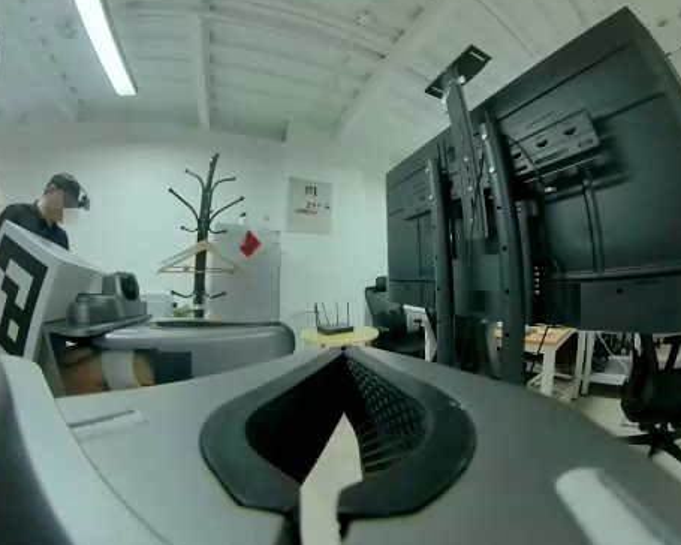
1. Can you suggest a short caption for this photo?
A gripper's view of a white-walled workroom
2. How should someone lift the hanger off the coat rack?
Hold it by the hook and lift gently.
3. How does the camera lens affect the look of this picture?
The wide-angle lens bends straight lines and makes the room look curved.
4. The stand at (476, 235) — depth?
0.52 metres
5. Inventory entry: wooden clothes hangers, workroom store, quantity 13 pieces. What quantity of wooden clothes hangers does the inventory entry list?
13 pieces
